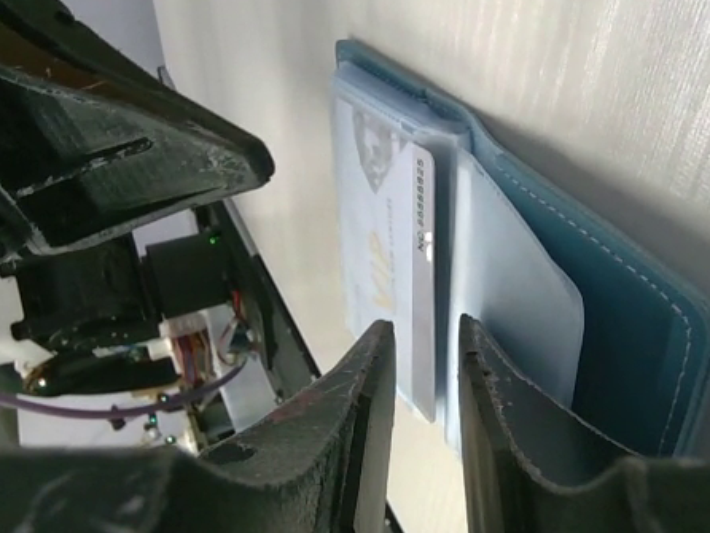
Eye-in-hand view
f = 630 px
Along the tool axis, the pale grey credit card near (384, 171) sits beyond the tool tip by 4 centimeters.
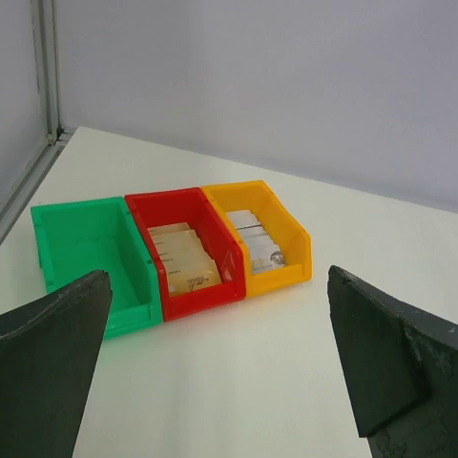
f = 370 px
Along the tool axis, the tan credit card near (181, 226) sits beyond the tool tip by 30 centimeters.
